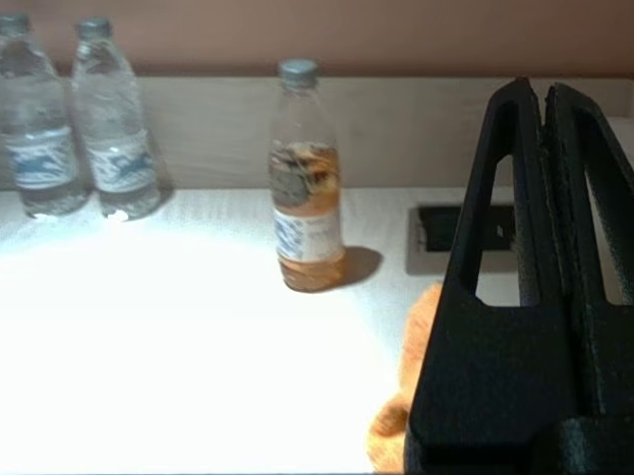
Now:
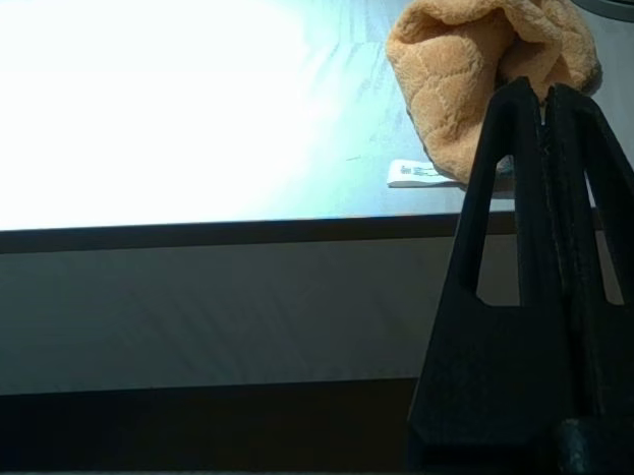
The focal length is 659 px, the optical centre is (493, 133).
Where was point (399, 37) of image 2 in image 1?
[378, 427]
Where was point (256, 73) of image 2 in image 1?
[232, 430]
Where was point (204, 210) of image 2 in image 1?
out of view
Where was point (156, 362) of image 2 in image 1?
out of view
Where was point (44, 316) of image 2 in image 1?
out of view
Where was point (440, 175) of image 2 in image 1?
out of view
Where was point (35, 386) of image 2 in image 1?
out of view
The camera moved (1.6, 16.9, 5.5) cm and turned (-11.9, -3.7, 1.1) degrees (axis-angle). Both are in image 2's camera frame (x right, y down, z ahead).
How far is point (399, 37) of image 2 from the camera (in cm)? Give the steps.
Same point in image 1: (378, 427)
Lens distortion: small
With the camera's turn undone = (378, 427) rotated by (11.9, 3.7, -1.1) degrees = (432, 275)
Parallax in y = 275 - 37 = 238 px
Pixels from centre = 275 - 133 = 142 px
Depth = (focal length * move down - pixels from centre * move ahead) / parallax = (659 * 16.9 - 142 * 5.5) / 238 = (11137.1 - 781) / 238 = 10356.1 / 238 = 43.5 cm
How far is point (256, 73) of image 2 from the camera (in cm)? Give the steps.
Same point in image 1: (232, 430)
Lens distortion: small
With the camera's turn undone = (232, 430) rotated by (11.9, 3.7, -1.1) degrees = (300, 277)
Parallax in y = 277 - 73 = 204 px
Pixels from centre = 277 - 133 = 144 px
Depth = (focal length * move down - pixels from centre * move ahead) / parallax = (659 * 16.9 - 144 * 5.5) / 204 = (11137.1 - 792) / 204 = 10345.1 / 204 = 50.7 cm
